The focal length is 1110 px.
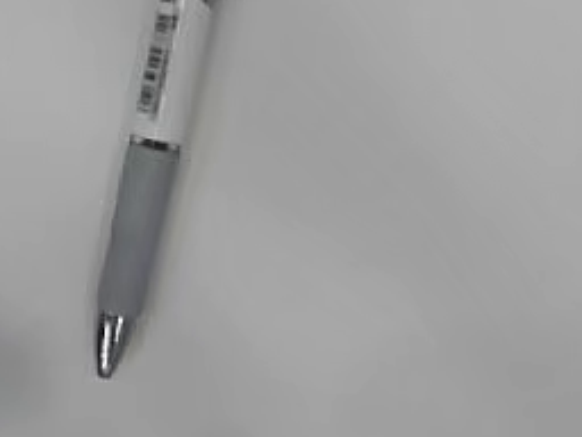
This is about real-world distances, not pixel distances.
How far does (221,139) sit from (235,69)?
1.6 centimetres

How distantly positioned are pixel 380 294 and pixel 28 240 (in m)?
0.08

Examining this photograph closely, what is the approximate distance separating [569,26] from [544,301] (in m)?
0.06

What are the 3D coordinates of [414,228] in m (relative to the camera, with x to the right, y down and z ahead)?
(0.027, 0.002, 0.256)

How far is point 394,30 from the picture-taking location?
24.9 cm

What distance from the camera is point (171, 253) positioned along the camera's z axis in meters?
0.25

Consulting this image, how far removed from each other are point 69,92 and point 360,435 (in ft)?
0.34

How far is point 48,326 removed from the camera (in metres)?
0.25

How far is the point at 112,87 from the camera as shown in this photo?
9.71 inches

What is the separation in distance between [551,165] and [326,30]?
0.187ft

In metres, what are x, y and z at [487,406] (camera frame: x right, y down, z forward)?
(0.044, 0.043, 0.263)

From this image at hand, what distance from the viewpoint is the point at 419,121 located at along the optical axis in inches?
9.94

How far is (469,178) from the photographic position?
0.837 feet

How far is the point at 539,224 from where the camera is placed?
258 mm

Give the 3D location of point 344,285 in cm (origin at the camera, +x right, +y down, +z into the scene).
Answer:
(1.2, 1.5, 25.7)

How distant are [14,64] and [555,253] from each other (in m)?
0.13

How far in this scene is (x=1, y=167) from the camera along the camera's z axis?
247 mm

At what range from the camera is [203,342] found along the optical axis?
257 millimetres
